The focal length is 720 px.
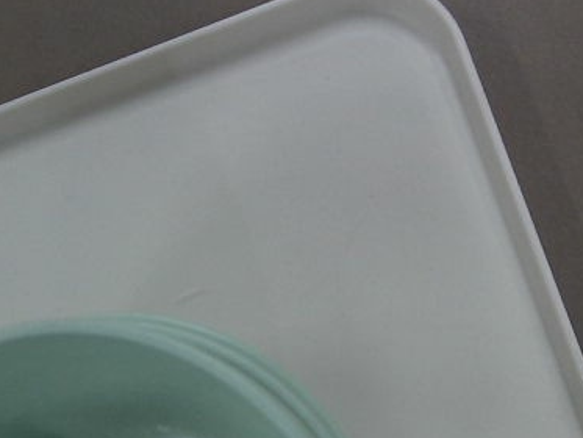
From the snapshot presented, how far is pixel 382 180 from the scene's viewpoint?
9.44 inches

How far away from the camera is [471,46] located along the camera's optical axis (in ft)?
0.79

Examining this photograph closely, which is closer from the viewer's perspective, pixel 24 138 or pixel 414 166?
pixel 414 166

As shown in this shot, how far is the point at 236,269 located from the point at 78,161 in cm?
6.8

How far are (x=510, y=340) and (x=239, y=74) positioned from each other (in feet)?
0.42

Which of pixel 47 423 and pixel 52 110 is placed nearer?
pixel 47 423

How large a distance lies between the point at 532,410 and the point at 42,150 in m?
0.19

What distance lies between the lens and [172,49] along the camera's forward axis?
249mm

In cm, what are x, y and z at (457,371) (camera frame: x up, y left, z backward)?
(-4.9, -5.3, -23.0)

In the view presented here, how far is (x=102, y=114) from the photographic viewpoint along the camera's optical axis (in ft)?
0.84

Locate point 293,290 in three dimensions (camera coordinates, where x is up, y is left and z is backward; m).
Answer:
(-0.024, -0.001, -0.241)

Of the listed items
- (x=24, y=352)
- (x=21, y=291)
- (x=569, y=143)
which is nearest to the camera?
(x=24, y=352)

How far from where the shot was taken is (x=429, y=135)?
0.24m

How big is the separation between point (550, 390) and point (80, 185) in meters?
0.17

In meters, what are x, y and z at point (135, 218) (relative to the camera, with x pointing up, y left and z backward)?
(0.000, 0.054, -0.252)

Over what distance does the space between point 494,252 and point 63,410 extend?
0.14m

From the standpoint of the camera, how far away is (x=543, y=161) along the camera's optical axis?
0.766 feet

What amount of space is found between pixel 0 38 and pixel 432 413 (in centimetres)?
20.1

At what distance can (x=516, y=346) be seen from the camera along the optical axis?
0.747ft

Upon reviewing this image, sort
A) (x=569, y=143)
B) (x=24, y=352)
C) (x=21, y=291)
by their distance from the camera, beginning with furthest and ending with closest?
(x=21, y=291), (x=569, y=143), (x=24, y=352)

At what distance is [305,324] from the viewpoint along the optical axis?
239mm

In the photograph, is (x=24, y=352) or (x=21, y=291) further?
(x=21, y=291)

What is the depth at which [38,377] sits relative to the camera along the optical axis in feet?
0.66
